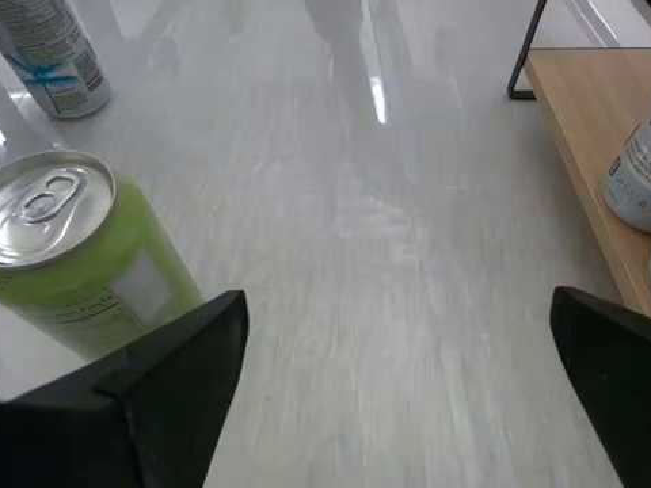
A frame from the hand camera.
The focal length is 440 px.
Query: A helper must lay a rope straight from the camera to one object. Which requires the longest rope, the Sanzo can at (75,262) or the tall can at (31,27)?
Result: the tall can
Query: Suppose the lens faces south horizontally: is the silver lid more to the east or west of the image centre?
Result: east
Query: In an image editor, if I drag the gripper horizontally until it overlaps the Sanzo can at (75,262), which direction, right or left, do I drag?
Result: left
